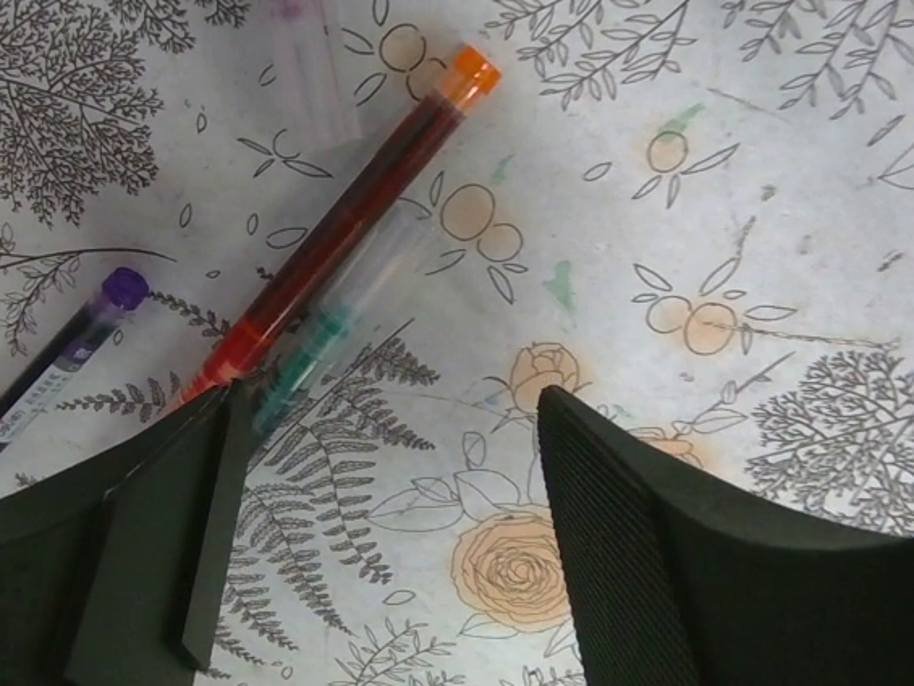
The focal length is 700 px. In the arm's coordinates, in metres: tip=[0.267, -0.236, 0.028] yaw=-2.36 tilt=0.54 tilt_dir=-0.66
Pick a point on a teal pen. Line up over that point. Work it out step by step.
Teal pen: pixel (374, 280)
Going straight down, the gripper lands at: (396, 358)
Error right in the image ≈ -0.004 m
Error up in the image ≈ 0.021 m
Image right, in the arm's axes = (cos(yaw), sin(yaw)) = (cos(-2.36), sin(-2.36)) = (-0.710, -0.704)
Image up, in the arm's axes = (-sin(yaw), cos(yaw)) = (0.704, -0.710)
Move = error right × image right + error up × image up = -0.004 × (-0.710, -0.704) + 0.021 × (0.704, -0.710) = (0.018, -0.012) m
New position = tip + move = (0.267, -0.236) + (0.018, -0.012) = (0.285, -0.248) m
Distance to move = √(0.018² + (-0.012)²) = 0.022 m
Lined up before moving (within 0.02 m)? 0.022 ≥ 0.02, so no
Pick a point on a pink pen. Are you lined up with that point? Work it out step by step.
Pink pen: pixel (332, 112)
Going straight down, the gripper lands at: (396, 358)
Error right in the image ≈ -0.013 m
Error up in the image ≈ 0.057 m
Image right, in the arm's axes = (cos(yaw), sin(yaw)) = (cos(-2.36), sin(-2.36)) = (-0.710, -0.704)
Image up, in the arm's axes = (-sin(yaw), cos(yaw)) = (0.704, -0.710)
Move = error right × image right + error up × image up = -0.013 × (-0.710, -0.704) + 0.057 × (0.704, -0.710) = (0.049, -0.031) m
New position = tip + move = (0.267, -0.236) + (0.049, -0.031) = (0.316, -0.267) m
Distance to move = √(0.049² + (-0.031)²) = 0.058 m
Lined up (within 0.02 m)? 0.058 ≥ 0.02, so no
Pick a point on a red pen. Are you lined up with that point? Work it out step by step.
Red pen: pixel (408, 151)
Going straight down, the gripper lands at: (396, 358)
Error right in the image ≈ 0.004 m
Error up in the image ≈ 0.050 m
Image right, in the arm's axes = (cos(yaw), sin(yaw)) = (cos(-2.36), sin(-2.36)) = (-0.710, -0.704)
Image up, in the arm's axes = (-sin(yaw), cos(yaw)) = (0.704, -0.710)
Move = error right × image right + error up × image up = 0.004 × (-0.710, -0.704) + 0.050 × (0.704, -0.710) = (0.032, -0.038) m
New position = tip + move = (0.267, -0.236) + (0.032, -0.038) = (0.299, -0.274) m
Distance to move = √(0.032² + (-0.038)²) = 0.050 m
Lined up (within 0.02 m)? 0.050 ≥ 0.02, so no
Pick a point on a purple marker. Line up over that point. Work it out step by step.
Purple marker: pixel (84, 334)
Going straight down, the gripper lands at: (396, 358)
Error right in the image ≈ -0.072 m
Error up in the image ≈ 0.007 m
Image right, in the arm's axes = (cos(yaw), sin(yaw)) = (cos(-2.36), sin(-2.36)) = (-0.710, -0.704)
Image up, in the arm's axes = (-sin(yaw), cos(yaw)) = (0.704, -0.710)
Move = error right × image right + error up × image up = -0.072 × (-0.710, -0.704) + 0.007 × (0.704, -0.710) = (0.056, 0.046) m
New position = tip + move = (0.267, -0.236) + (0.056, 0.046) = (0.323, -0.190) m
Distance to move = √(0.056² + 0.046²) = 0.072 m
Lined up before moving (within 0.02 m)? 0.072 ≥ 0.02, so no
